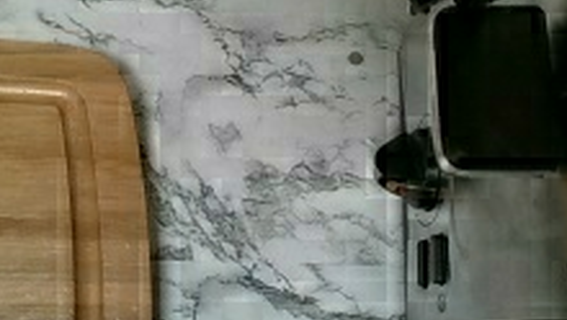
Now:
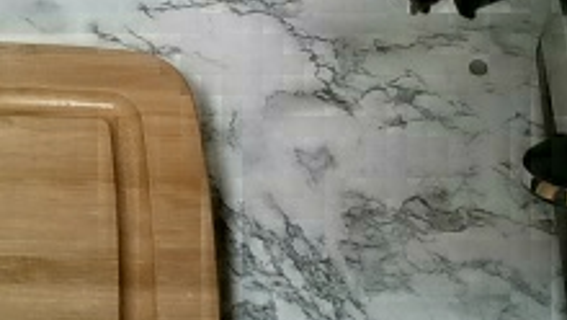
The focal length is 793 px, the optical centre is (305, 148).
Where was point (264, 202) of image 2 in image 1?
[183, 167]
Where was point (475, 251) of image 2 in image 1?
[344, 206]
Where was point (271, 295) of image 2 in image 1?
[188, 240]
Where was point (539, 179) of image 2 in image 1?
[386, 177]
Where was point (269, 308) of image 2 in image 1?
[186, 250]
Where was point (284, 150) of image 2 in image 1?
[200, 125]
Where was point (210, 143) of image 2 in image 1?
[139, 118]
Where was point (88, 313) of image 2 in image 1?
[50, 260]
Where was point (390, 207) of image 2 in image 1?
[281, 172]
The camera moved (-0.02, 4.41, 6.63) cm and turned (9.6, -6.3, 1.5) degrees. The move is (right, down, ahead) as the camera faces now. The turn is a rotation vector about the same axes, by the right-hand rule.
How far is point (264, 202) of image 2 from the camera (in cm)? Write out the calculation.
Same point in image 1: (183, 167)
Lens distortion: small
Without the rotation = (183, 167) rotated by (-9.6, 6.3, -1.5) degrees = (272, 303)
Shift in y = 303 - 202 = 101 px
Pixels from centre = 303 - 148 = 155 px
Depth = (focal length · move down - pixels from centre · move ahead) / shift = (793 · 4.41 - 155 · 6.63) / 101 = (3497.13 - 1027.65) / 101 = 2469.48 / 101 = 24.5 cm
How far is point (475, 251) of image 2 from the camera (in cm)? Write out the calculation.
Same point in image 1: (344, 206)
Lens distortion: small
Without the rotation = (344, 206) rotated by (-9.6, 6.3, -1.5) degrees = (438, 342)
Shift in y = 342 - 251 = 91 px
Pixels from centre = 342 - 148 = 194 px
Depth = (focal length · move down - pixels from centre · move ahead) / shift = (793 · 4.41 - 194 · 6.63) / 91 = (3497.13 - 1286.22) / 91 = 2210.91 / 91 = 24.3 cm
